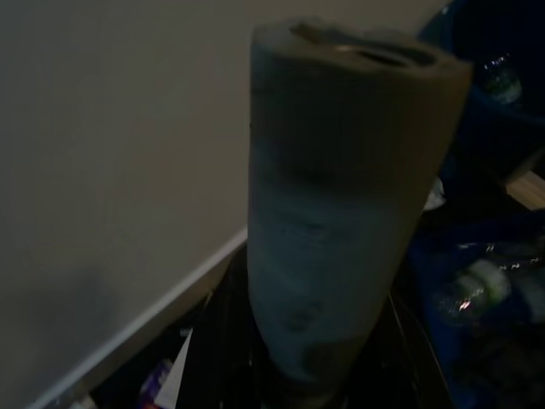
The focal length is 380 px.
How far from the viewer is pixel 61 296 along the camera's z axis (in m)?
0.436

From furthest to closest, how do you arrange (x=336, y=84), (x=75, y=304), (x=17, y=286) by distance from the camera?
(x=75, y=304), (x=17, y=286), (x=336, y=84)

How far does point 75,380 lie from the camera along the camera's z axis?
603 mm

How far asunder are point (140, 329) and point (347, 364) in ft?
2.040

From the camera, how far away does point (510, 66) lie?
626 millimetres

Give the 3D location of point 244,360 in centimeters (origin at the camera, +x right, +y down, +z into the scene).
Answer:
(-0.4, 2.5, 6.0)

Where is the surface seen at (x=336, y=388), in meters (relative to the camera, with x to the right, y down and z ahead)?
(0.012, 0.034, 0.071)

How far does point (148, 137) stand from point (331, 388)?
32.0cm

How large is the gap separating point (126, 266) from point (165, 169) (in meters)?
0.161

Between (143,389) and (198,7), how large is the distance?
55.6cm

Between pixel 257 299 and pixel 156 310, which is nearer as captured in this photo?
pixel 257 299

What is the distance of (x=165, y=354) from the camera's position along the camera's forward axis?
638mm

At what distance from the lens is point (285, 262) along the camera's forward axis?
5.6cm

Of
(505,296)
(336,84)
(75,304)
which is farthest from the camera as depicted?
(505,296)

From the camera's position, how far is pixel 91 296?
0.476m

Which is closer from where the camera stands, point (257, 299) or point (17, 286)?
point (257, 299)

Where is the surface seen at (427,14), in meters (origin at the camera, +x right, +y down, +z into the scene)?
(0.212, -0.260, 0.518)

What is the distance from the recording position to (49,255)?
0.378 metres

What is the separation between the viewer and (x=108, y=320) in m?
0.553

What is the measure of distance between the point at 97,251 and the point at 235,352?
0.403 meters

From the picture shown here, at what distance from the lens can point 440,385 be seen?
61mm

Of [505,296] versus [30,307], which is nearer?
[30,307]
